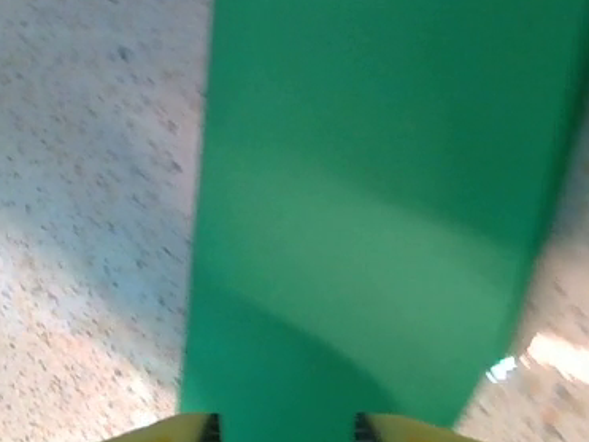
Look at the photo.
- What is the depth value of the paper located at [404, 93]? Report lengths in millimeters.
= 130
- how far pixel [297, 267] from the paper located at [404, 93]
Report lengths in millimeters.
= 54
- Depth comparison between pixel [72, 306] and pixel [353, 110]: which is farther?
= pixel [72, 306]
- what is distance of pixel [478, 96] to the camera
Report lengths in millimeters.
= 120
